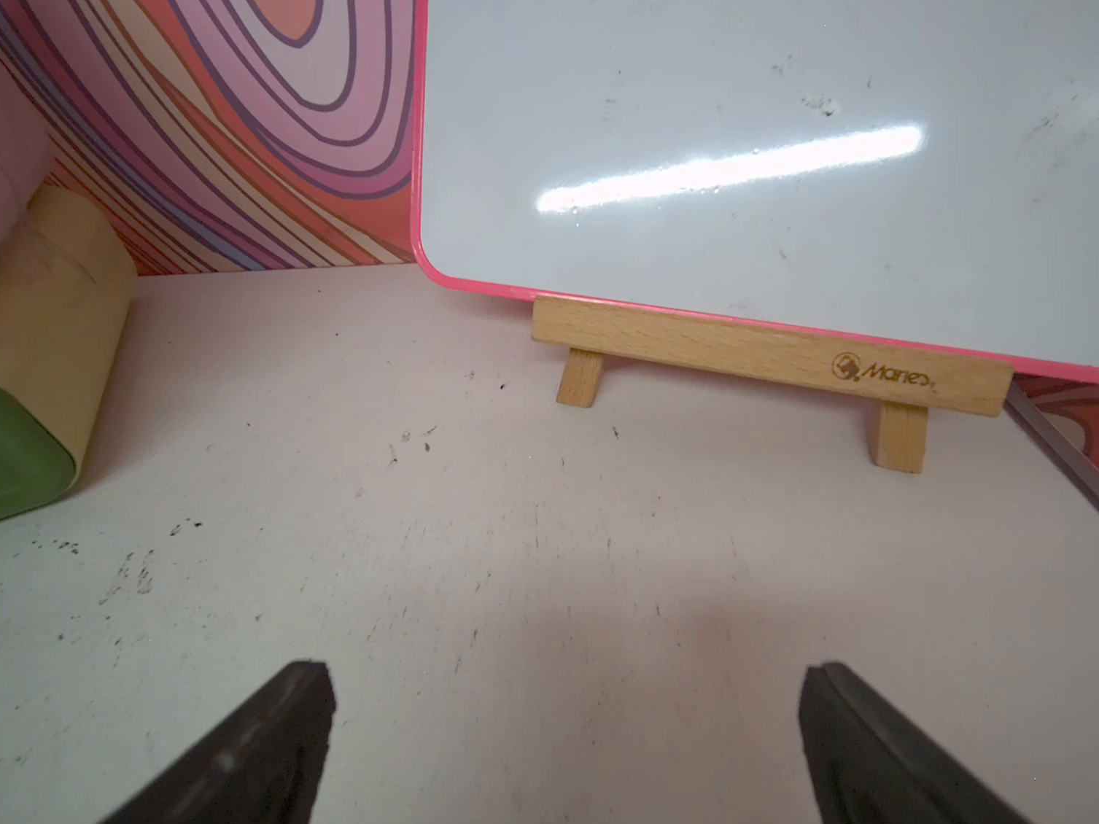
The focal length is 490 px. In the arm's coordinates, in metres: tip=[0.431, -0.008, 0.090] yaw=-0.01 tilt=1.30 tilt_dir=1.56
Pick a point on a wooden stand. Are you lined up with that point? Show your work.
Wooden stand: at (770, 353)
Where the gripper would land if it went straight down: (578, 802)
Gap right in the picture ≈ 0.083 m
Gap up in the picture ≈ 0.136 m
Picture right, in the arm's axes = (cos(yaw), sin(yaw)) = (cos(-0.01), sin(-0.01)) = (1.000, -0.010)
Picture up, in the arm's axes = (-sin(yaw), cos(yaw)) = (0.010, 1.000)
Move = gap right × picture right + gap up × picture up = 0.083 × (1.000, -0.010) + 0.136 × (0.010, 1.000) = (0.084, 0.135) m
Goal = tip + move = (0.431, -0.008) + (0.084, 0.135) = (0.515, 0.127) m
Distance to move = √(0.084² + 0.135²) = 0.159 m
Lined up (within 0.02 m)? 0.159 ≥ 0.02, so no
